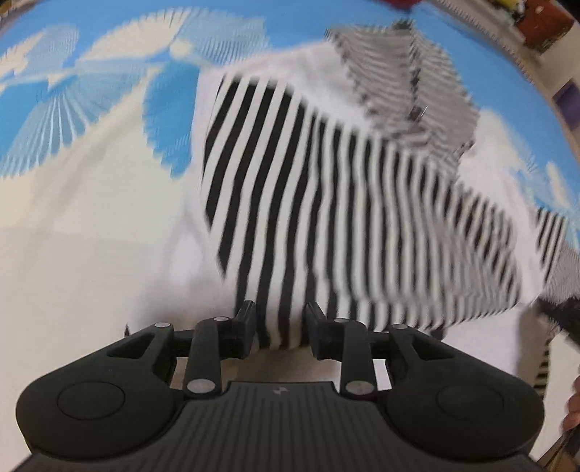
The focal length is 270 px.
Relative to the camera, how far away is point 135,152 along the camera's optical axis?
0.206 metres

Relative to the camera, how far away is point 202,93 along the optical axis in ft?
0.745

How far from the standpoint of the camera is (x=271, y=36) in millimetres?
278

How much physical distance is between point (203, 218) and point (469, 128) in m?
0.356

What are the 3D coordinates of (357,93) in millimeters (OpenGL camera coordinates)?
(82, 163, -255)

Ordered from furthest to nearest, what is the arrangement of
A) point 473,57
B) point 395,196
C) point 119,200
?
point 473,57, point 395,196, point 119,200

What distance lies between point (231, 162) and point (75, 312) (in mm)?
181

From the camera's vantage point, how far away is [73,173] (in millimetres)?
190

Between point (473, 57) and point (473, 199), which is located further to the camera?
point (473, 57)

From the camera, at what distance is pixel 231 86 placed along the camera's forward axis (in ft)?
0.766

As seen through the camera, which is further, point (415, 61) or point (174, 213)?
point (415, 61)

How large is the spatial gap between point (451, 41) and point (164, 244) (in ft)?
2.351

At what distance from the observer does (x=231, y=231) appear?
200 millimetres

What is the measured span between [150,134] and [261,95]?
0.368 ft

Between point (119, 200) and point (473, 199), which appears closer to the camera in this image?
point (119, 200)

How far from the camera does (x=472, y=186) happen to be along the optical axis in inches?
10.42

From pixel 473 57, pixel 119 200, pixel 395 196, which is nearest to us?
pixel 119 200

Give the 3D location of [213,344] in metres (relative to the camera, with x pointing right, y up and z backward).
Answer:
(-0.023, -0.034, -0.082)

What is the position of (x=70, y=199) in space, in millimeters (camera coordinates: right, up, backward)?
(-191, 39, -184)

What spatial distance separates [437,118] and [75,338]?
447 millimetres

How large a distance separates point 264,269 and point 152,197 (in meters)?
0.109

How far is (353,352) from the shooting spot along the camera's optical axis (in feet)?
0.256

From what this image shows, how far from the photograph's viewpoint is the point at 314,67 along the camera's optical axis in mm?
256
